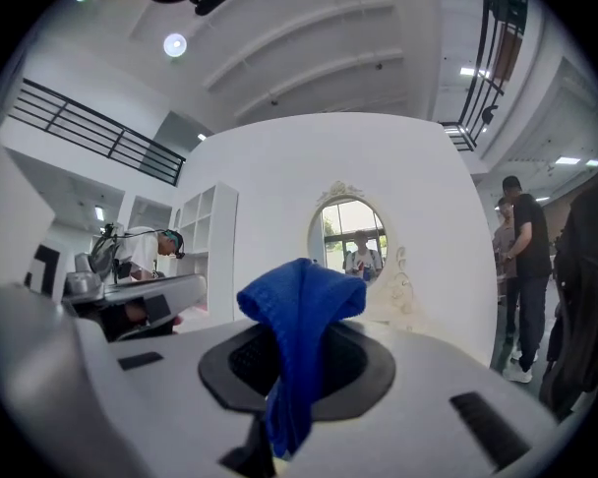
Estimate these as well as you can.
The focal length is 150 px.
Prompt: what depth is the spot at (288, 206) at
Response: 106.3 centimeters

Prompt: how far between the spot at (216, 312) and the spot at (320, 182)
Response: 127.7 centimeters

Prompt: From the camera, how far is the spot at (216, 312)?
Response: 103.7 centimeters

Prompt: the spot at (414, 216) further from lens than the spot at (284, 191)
Response: no

Prompt: In this picture, how far from the camera is the spot at (258, 269)?
Response: 109.5 centimeters

Prompt: Need depth of the spot at (231, 158) from the camera.
Response: 164.1 centimeters

Prompt: Give me the depth of the spot at (320, 182).
Response: 98.2 centimeters

